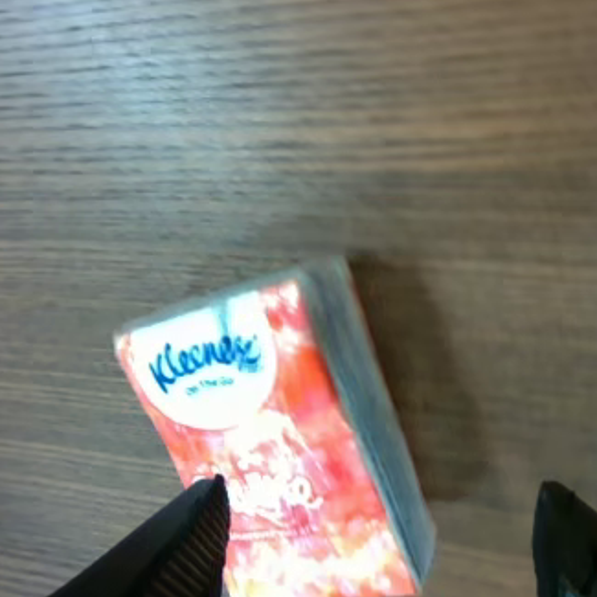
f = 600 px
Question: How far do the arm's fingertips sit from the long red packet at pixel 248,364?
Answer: 1.7 inches

